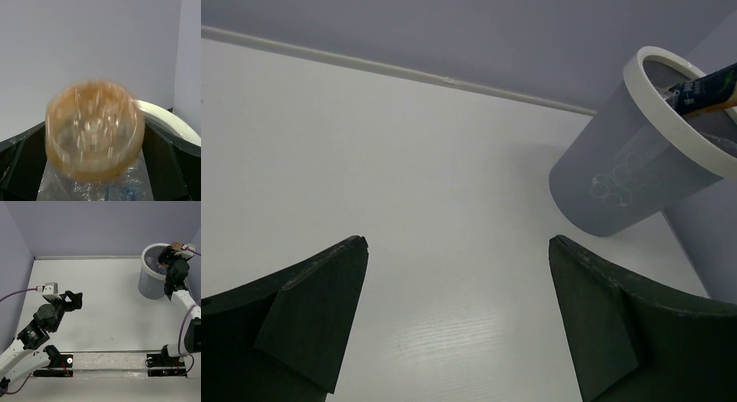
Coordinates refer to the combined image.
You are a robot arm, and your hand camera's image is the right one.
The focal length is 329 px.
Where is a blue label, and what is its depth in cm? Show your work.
Pixel: (704, 90)
Opposite edges: (700, 78), (713, 110)
Size in the image = sqrt((713 - 700)**2 + (110 - 78)**2) = 35 px
Real size ~ 4.8 cm
Depth = focal length * real size / size in the image = 329 * 4.8 / 35 = 45.1 cm
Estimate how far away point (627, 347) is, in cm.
7.6
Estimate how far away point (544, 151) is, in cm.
72.6
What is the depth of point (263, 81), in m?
0.526
